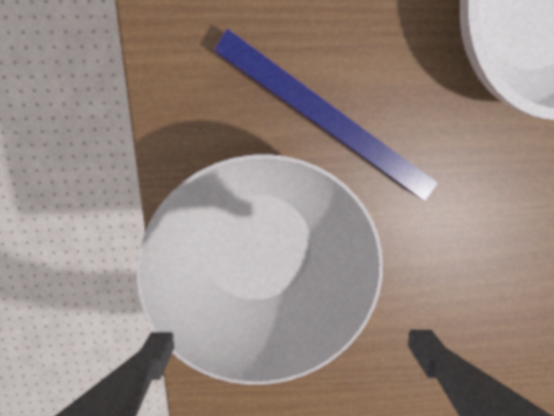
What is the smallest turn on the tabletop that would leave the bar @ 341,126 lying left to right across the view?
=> about 34°
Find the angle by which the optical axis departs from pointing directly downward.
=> about 14°
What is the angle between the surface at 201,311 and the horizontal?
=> about 56°
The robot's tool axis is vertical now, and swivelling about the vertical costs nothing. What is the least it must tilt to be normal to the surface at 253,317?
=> about 51°
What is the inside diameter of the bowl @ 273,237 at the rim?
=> about 112 millimetres
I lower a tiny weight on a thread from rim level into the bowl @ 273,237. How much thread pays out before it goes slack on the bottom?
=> about 45 millimetres
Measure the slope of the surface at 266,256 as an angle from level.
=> about 0°
